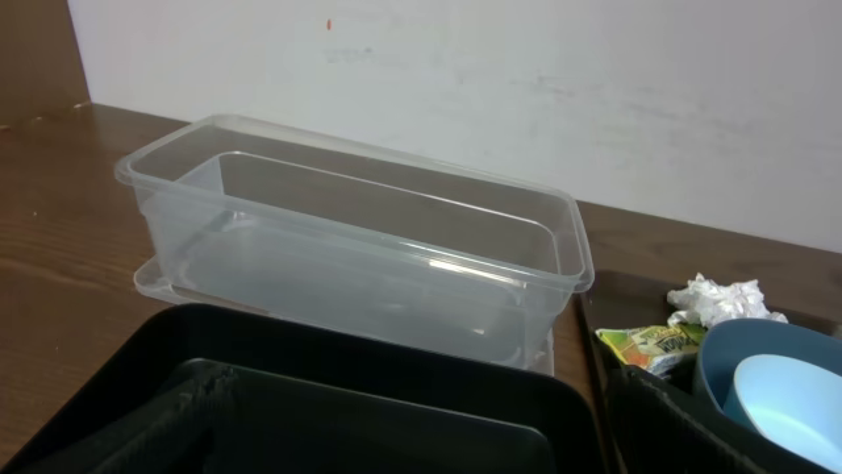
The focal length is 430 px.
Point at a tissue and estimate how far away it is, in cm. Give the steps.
Location: (712, 303)
Edges: (667, 300), (762, 300)
Apparent span = 762 − 667 = 95 px
Physical span ≈ 8.8 cm
Depth = focal length × physical span / apparent span = 430 × 8.8 / 95 = 39.8 cm
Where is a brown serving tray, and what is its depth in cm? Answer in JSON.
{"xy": [624, 303], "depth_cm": 41.3}
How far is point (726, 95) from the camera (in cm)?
52.2
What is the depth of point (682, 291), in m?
0.41
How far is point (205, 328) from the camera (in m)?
0.27
